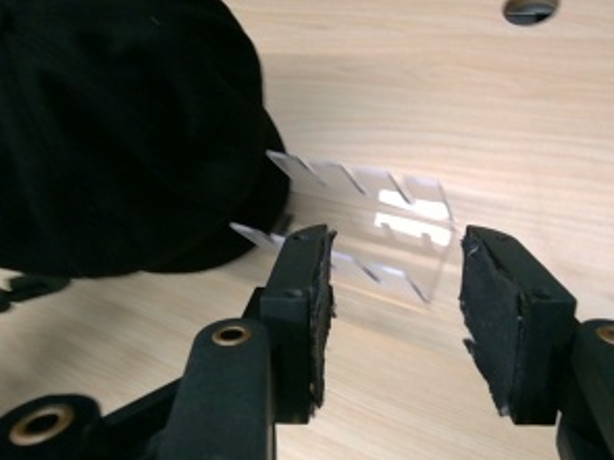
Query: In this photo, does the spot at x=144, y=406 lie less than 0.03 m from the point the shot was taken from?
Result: no
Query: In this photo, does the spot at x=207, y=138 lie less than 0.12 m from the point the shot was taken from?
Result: no
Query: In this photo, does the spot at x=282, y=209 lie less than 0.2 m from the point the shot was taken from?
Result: no
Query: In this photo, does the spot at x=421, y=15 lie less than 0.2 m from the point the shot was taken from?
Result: no
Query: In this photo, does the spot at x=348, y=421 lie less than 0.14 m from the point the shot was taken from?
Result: no
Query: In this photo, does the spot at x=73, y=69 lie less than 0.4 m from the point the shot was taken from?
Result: yes
